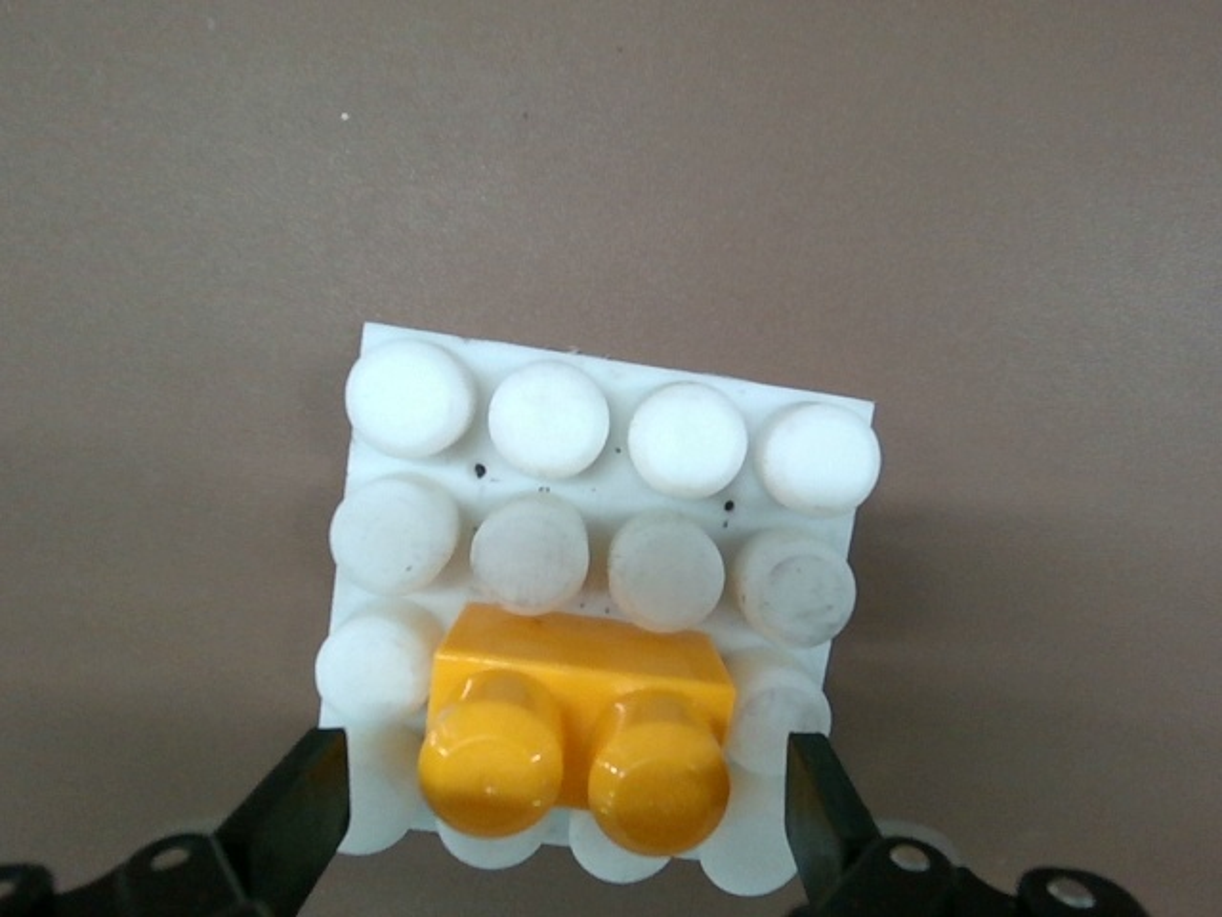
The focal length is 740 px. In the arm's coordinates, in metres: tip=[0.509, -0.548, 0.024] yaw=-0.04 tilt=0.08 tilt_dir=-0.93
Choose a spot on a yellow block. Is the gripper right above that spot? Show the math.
Yellow block: at (575, 734)
Going straight down, the gripper lands at: (570, 746)
Error right in the picture ~ 0.002 m
Error up in the picture ~ 0.009 m
Picture right, in the arm's axes = (cos(yaw), sin(yaw)) = (cos(-0.04), sin(-0.04)) = (0.999, -0.040)
Picture up, in the arm's axes = (-sin(yaw), cos(yaw)) = (0.040, 0.999)
Move = error right * picture right + error up * picture up = 0.002 * (0.999, -0.040) + 0.009 * (0.040, 0.999) = (0.002, 0.009) m
New position = tip + move = (0.509, -0.548) + (0.002, 0.009) = (0.511, -0.539) m
Distance to move = sqrt(0.002**2 + 0.009**2) = 0.009 m
Lined up (within 0.02 m)? 0.009 < 0.02, so yes
